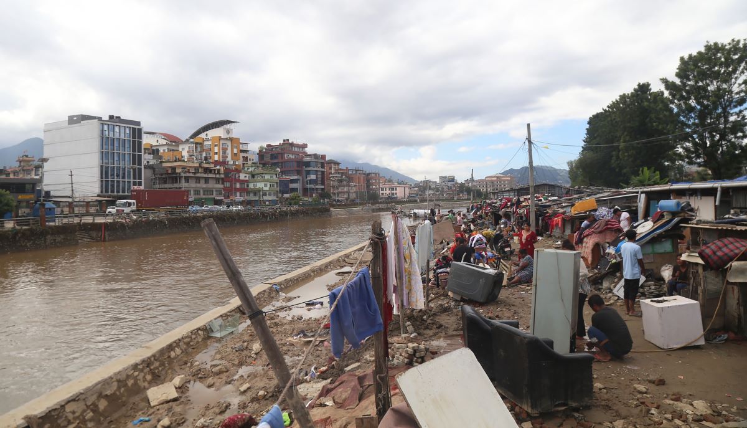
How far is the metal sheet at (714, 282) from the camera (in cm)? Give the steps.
Opposite edges: (713, 270), (713, 298)
Real size ~ 39.5 cm
Size in the image = 298 - 270 = 28 px
Focal length ~ 390 px
Depth = focal length * real size / size in the image = 390 * 39.5 / 28 = 550.2 cm
